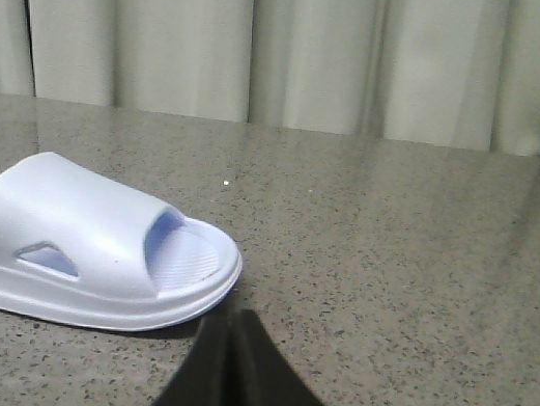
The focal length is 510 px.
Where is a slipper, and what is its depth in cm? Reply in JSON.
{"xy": [57, 243], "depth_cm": 24.1}
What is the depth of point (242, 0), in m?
0.561
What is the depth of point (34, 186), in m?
0.254
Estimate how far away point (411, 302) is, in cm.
29.5
